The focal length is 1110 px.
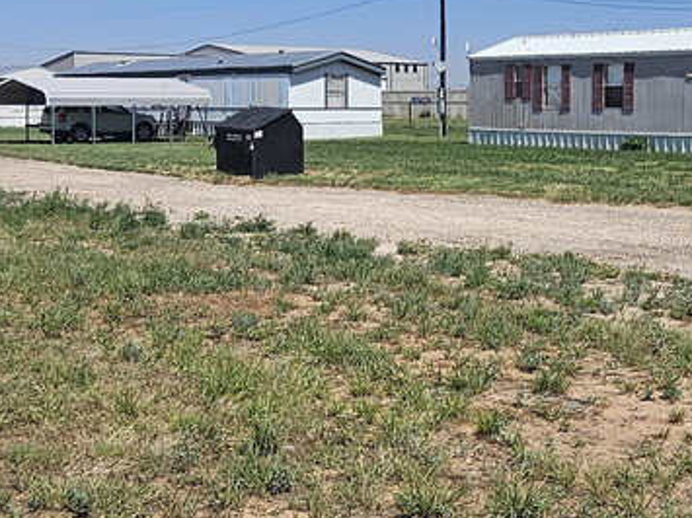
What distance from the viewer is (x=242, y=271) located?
939cm

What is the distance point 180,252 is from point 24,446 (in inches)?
216

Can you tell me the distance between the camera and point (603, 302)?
804cm

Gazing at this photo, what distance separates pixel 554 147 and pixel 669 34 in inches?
174

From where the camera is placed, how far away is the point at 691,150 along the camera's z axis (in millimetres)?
27149

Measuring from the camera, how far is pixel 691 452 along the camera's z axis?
4.80m

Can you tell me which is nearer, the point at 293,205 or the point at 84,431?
the point at 84,431

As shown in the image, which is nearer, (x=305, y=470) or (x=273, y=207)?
(x=305, y=470)

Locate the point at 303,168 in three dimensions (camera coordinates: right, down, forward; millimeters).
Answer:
(-796, -1756, 21448)

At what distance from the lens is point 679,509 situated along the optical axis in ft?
13.8

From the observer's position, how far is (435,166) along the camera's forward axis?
76.9 feet

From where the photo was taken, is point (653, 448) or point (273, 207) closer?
point (653, 448)

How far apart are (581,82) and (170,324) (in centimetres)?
2412

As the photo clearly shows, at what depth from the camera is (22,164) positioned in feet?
85.8

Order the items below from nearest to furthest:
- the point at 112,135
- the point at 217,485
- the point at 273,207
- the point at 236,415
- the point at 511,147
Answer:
the point at 217,485
the point at 236,415
the point at 273,207
the point at 511,147
the point at 112,135

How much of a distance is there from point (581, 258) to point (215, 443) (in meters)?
5.80

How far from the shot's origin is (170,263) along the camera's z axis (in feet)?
32.0

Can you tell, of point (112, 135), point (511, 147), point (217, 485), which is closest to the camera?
point (217, 485)

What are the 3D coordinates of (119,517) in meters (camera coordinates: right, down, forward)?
(-0.82, 0.95, 4.36)

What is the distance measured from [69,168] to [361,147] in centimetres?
1032

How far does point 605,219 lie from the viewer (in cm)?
1360

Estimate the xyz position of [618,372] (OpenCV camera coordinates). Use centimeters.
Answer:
(153, 64, 616)

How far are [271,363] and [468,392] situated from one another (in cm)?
121
